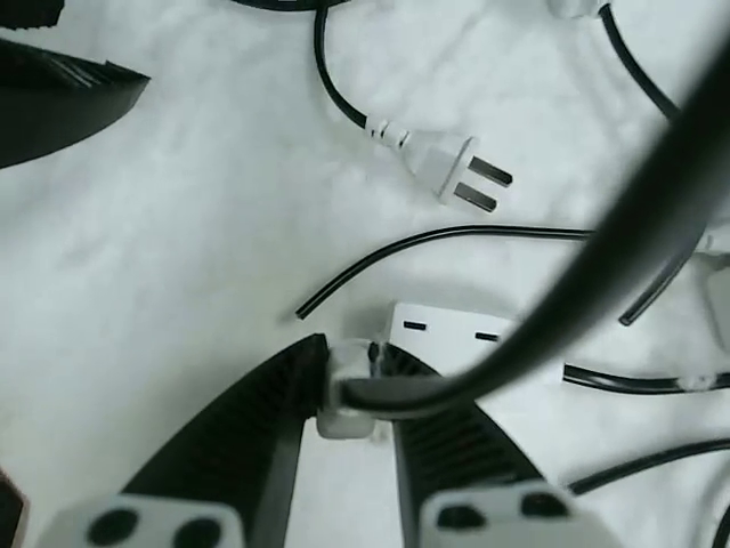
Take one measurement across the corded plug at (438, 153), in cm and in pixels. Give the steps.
True size ≈ 2.1 cm
Edge pixels: (431, 191), (443, 133)
Size in pixels = √((443 - 431)² + (191 - 133)²) = 59 px
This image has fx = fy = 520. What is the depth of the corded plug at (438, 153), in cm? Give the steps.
Distance from the camera = focal length × true size / size in pixels = 520 × 2.1 / 59 = 18.5 cm
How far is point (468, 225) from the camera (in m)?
0.19
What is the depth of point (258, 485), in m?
0.08
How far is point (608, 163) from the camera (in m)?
0.19
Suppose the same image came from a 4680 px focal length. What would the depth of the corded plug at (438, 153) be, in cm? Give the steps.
Distance from the camera = focal length × true size / size in pixels = 4680 × 2.1 / 59 = 166.6 cm
